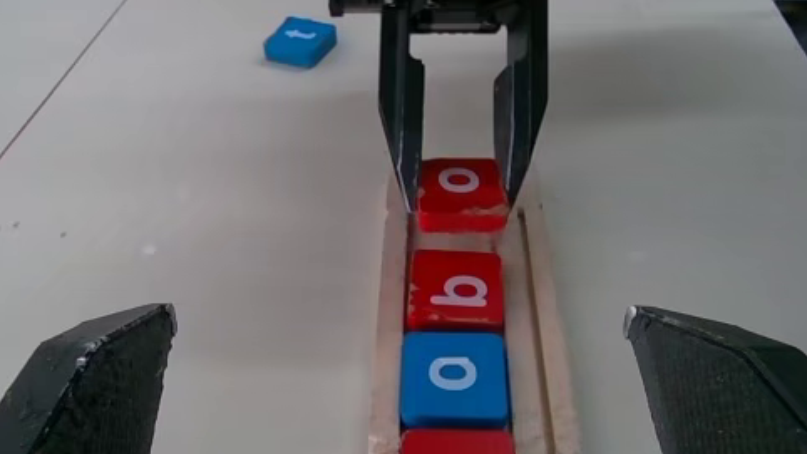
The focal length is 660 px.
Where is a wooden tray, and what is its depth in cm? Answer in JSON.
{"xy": [555, 377], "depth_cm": 20.0}
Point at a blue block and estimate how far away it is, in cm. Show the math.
Pixel: (298, 42)
Edges: (270, 36), (332, 49)
Span in pixels = √((332 - 270)² + (49 - 36)²) = 63 px
Physical span ≈ 3.4 cm
Distance = focal length × physical span / span in pixels = 660 × 3.4 / 63 = 35.6 cm
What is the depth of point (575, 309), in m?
0.223
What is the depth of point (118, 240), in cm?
26.5
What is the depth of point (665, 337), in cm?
9.2
